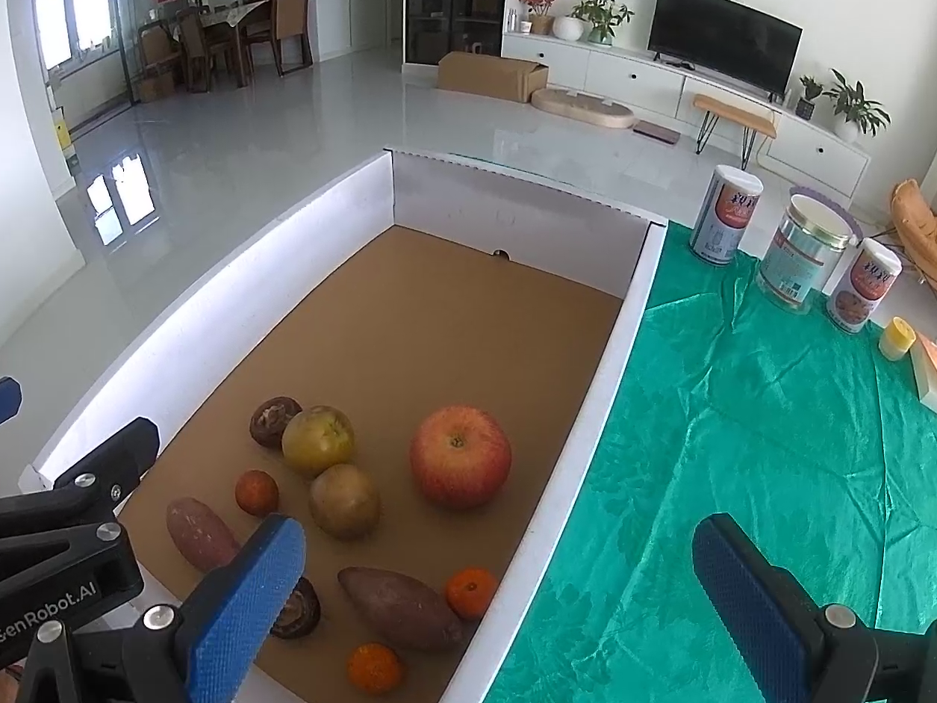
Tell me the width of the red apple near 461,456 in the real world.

6.4 centimeters.

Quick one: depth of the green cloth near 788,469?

33.9 centimeters.

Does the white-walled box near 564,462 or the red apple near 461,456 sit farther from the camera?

The red apple.

